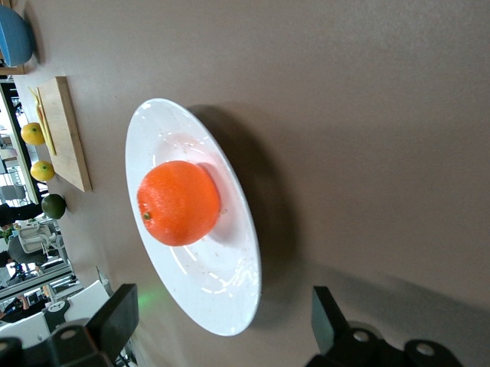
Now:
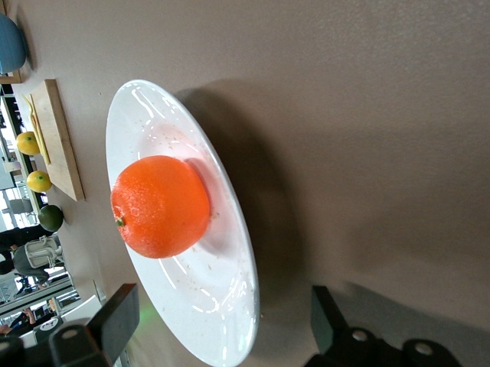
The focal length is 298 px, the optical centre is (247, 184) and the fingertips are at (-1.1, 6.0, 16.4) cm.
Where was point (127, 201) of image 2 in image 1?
[154, 199]
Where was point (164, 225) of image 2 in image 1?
[184, 219]
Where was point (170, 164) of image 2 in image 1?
[188, 168]
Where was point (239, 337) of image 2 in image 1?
[242, 312]
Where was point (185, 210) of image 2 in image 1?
[201, 207]
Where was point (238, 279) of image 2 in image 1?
[242, 264]
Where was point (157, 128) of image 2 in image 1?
[173, 135]
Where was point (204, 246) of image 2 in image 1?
[212, 237]
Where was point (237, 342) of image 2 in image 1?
[241, 316]
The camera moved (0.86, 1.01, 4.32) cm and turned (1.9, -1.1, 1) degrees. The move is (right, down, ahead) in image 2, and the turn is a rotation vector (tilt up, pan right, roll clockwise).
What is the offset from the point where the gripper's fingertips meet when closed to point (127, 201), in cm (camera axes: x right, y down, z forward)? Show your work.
In image 1: (154, 199)
Lens distortion: small
Corrected for the turn = (154, 199) rotated by (-1.9, 1.1, -1) degrees = (160, 210)
Disparity in x = 160 − 127 = 33 px
Pixels from centre = 160 − 247 = -87 px
Depth = (focal length × move right − pixels from centre × move ahead) / disparity = (298 × 0.86 − (-87) × 4.32) / 33 = (256.28 − (-375.84)) / 33 = 632.12 / 33 = 19.2 cm
Right of the camera = (x − centre x) × depth / focal length = (127 − 247) × 19.2 / 298 = -7.7 cm
Down from the camera = (y − centre y) × depth / focal length = (201 − 184) × 19.2 / 298 = 1.1 cm
From the fingertips = (right, down, depth) − fingertips = (-7.7, 1.1, 19.2) − (-1.1, 6.0, 16.4) = (-6.6, -4.9, 2.8) cm
Between the fingers? no
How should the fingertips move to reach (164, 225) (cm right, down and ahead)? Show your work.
In image 1: (184, 219)
Lens distortion: small
Corrected for the turn = (184, 219) rotated by (-1.9, 1.1, -1) degrees = (190, 230)
Disparity in x = 190 − 164 = 26 px
Pixels from centre = 190 − 247 = -57 px
Depth = (focal length × move right − pixels from centre × move ahead) / disparity = (298 × 0.86 − (-57) × 4.32) / 26 = (256.28 − (-246.24)) / 26 = 502.52 / 26 = 19.3 cm
Right of the camera = (x − centre x) × depth / focal length = (164 − 247) × 19.3 / 298 = -5.4 cm
Down from the camera = (y − centre y) × depth / focal length = (225 − 184) × 19.3 / 298 = 2.7 cm
From the fingertips = (right, down, depth) − fingertips = (-5.4, 2.7, 19.3) − (-1.1, 6.0, 16.4) = (-4.3, -3.3, 2.9) cm
Between the fingers? no
